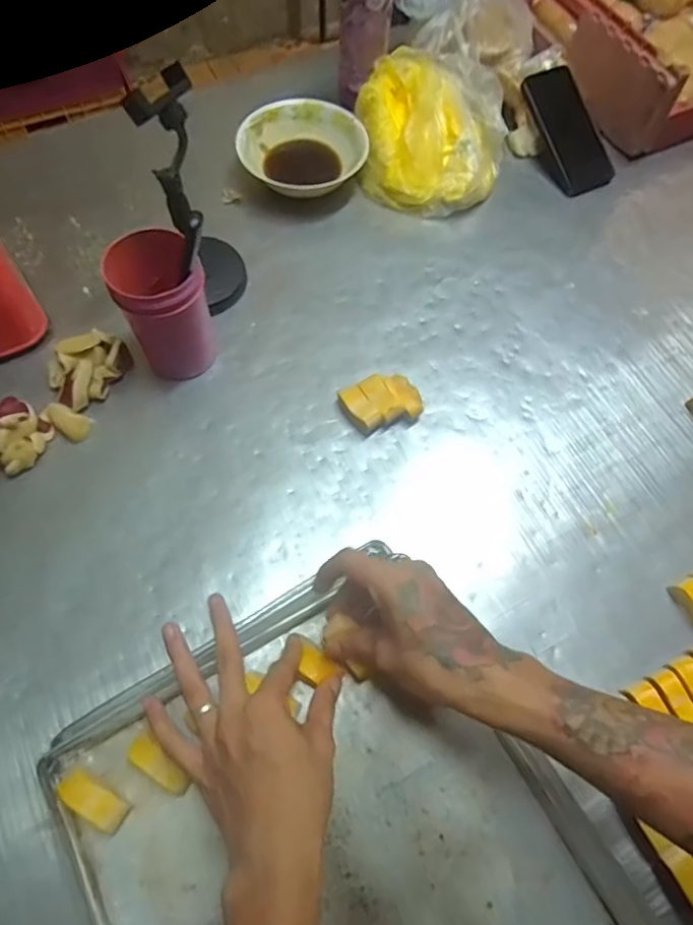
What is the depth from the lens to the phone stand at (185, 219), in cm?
61.5
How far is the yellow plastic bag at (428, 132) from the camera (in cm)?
76.2
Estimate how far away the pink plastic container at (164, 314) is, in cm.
59.9
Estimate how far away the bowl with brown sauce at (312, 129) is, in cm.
77.6
